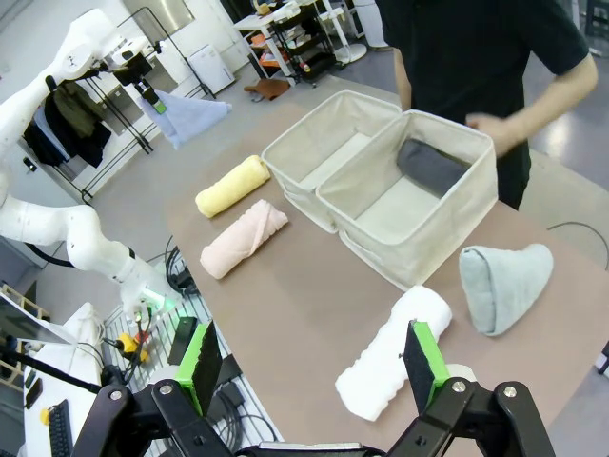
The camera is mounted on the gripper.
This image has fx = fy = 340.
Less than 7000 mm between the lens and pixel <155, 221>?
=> Yes.
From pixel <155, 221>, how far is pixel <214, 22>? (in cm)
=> Approx. 262 cm.
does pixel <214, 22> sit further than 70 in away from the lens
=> Yes.
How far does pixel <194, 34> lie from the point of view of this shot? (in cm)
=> Approx. 353 cm.
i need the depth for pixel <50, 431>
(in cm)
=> Approx. 83 cm.
